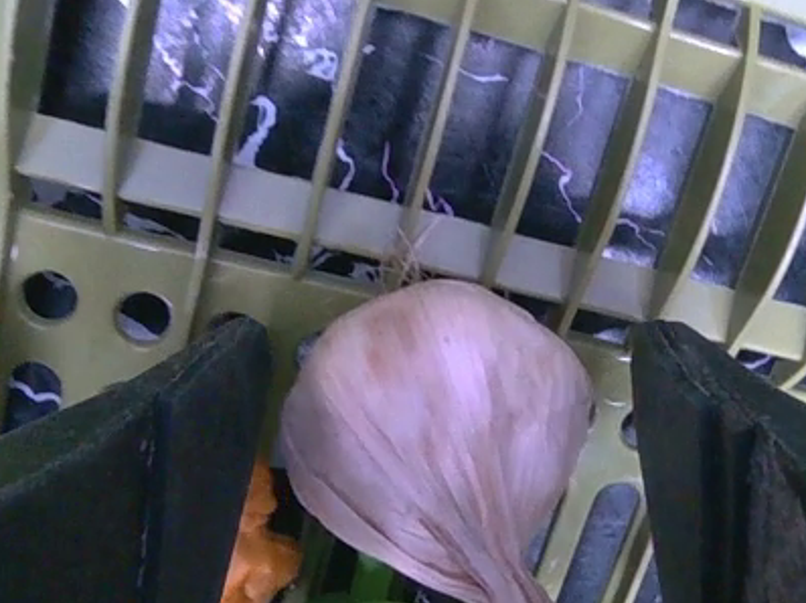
The real width of the beige garlic bulb is roughly 4 centimetres.
Relative to the camera, the beige garlic bulb sits at a depth of 13 centimetres.
